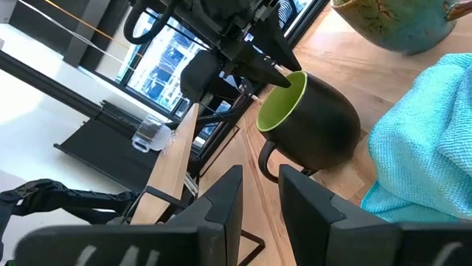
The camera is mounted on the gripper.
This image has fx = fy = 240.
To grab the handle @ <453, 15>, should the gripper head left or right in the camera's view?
right
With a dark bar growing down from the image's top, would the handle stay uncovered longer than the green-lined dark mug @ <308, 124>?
no
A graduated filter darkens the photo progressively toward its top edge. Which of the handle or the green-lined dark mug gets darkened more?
the handle
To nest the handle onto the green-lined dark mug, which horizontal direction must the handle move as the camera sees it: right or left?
left
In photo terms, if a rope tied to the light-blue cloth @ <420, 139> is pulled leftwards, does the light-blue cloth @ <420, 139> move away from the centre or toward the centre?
toward the centre
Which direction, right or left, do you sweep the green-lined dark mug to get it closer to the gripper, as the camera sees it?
left
